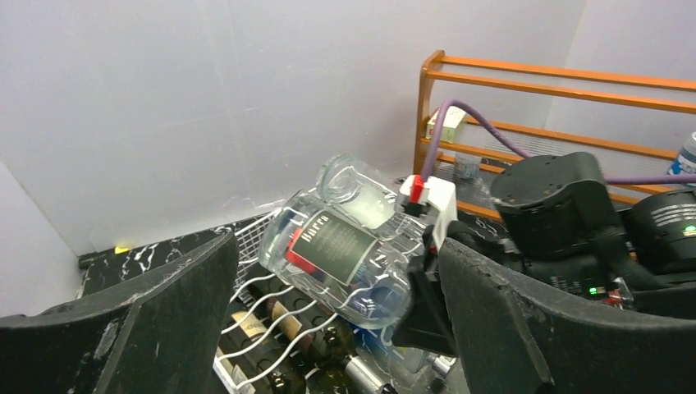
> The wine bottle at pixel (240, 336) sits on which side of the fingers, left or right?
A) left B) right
A
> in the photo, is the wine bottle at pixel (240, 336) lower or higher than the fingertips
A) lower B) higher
A
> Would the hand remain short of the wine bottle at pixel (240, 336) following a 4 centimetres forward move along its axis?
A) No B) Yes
B
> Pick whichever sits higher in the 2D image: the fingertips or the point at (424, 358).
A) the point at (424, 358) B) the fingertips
B
